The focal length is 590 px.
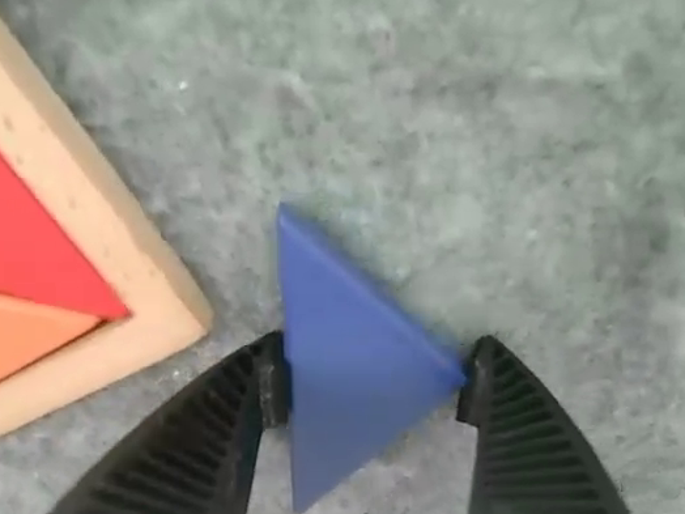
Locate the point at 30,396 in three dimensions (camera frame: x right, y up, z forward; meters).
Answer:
(-0.065, -0.029, 0.122)

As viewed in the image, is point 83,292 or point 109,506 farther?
point 83,292

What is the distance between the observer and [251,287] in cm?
11.8

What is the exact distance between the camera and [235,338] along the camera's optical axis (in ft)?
0.403

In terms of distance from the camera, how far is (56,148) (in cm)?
9.7

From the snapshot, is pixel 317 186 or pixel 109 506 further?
pixel 317 186

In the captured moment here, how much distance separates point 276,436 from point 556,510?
0.067m

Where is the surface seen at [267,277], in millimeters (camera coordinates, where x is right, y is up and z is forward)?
(-15, -4, 117)

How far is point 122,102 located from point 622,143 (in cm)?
8.8

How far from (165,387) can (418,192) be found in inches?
2.73

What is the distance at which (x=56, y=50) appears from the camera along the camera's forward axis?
0.096 m

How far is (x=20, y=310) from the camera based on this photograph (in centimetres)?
11.1

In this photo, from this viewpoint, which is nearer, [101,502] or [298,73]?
[101,502]

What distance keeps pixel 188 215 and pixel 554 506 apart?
7.7 cm

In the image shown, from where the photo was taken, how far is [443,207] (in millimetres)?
111

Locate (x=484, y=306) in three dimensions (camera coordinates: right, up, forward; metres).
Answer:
(0.029, -0.010, 0.121)

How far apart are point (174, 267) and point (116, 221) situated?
0.048ft

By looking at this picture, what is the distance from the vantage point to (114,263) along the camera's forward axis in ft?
0.352

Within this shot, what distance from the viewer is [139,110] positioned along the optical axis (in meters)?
0.101

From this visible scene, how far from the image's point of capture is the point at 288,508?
0.147 meters

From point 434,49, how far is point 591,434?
0.094m
